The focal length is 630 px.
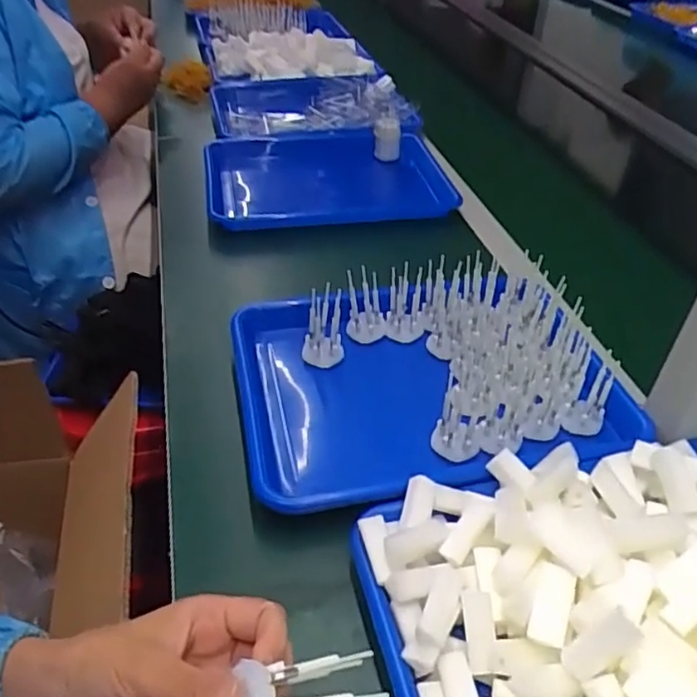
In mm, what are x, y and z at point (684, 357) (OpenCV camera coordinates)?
(263, 7, 490)

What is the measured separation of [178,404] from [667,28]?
1.866m

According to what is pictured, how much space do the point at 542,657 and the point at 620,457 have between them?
16.5 cm

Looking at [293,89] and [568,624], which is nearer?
[568,624]

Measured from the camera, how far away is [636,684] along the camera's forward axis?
33.7 centimetres

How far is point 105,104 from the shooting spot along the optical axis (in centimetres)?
111.3

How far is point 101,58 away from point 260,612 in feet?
4.039

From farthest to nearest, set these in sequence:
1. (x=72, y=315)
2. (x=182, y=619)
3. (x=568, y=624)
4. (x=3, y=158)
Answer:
(x=72, y=315) → (x=3, y=158) → (x=568, y=624) → (x=182, y=619)

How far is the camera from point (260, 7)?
1.527 m

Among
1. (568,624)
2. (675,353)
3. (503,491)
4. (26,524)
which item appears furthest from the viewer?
(26,524)

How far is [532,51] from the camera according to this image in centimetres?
154.1

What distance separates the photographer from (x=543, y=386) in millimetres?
567

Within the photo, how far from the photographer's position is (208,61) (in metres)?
1.245

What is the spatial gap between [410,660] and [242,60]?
1187mm

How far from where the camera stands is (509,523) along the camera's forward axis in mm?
422

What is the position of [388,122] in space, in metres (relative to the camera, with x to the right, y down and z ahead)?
(0.062, -0.348, 0.965)

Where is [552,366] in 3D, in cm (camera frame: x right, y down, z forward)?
(18.4, 1.6, 56.7)

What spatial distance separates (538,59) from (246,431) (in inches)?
55.12

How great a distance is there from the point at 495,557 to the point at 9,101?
949 millimetres

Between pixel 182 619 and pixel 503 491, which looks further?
pixel 503 491

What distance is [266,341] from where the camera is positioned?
0.642 metres

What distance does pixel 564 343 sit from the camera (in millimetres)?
564
